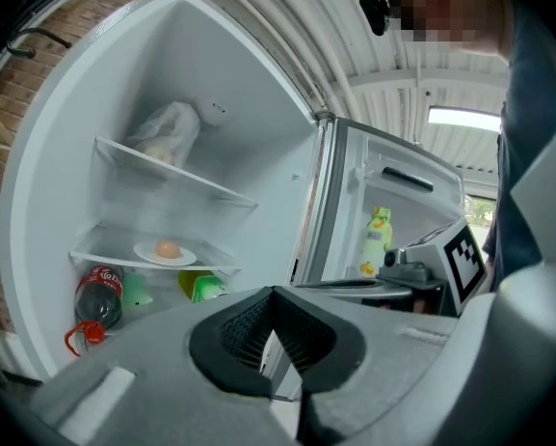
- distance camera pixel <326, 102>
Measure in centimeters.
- 131.1cm.
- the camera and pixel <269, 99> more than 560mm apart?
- No.
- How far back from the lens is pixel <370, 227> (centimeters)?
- 24.0cm.
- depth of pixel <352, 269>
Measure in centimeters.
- 25.0cm.
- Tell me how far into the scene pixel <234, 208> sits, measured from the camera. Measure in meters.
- 0.500m.
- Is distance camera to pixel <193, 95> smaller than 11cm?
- No.
